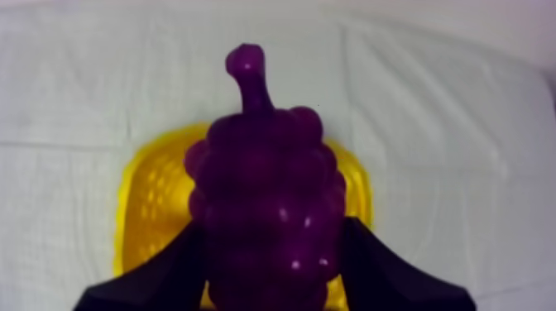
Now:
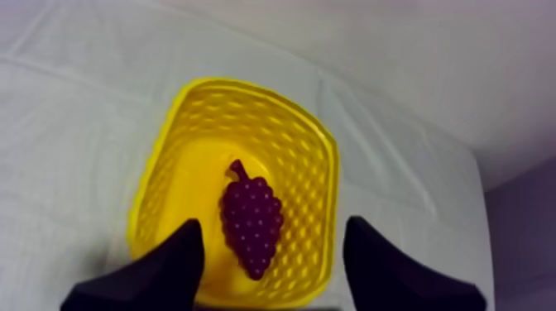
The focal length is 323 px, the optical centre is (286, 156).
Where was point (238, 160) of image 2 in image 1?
hidden
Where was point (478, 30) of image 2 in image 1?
out of view
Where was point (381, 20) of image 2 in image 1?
out of view
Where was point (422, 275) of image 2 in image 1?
on the gripper
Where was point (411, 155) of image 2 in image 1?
[473, 102]
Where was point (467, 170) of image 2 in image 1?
[538, 100]
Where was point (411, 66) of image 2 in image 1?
out of view
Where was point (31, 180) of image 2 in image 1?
[41, 276]
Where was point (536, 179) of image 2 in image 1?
out of view
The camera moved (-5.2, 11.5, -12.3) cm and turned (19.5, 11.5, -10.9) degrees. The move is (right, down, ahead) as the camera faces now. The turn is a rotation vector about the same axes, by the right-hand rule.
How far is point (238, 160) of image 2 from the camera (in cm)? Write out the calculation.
Match in image 1: hidden, so can't triangulate
Depth ≈ 40.2 cm
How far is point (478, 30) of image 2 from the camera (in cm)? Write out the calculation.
Match in image 1: out of view, so can't triangulate
Depth ≈ 46.1 cm
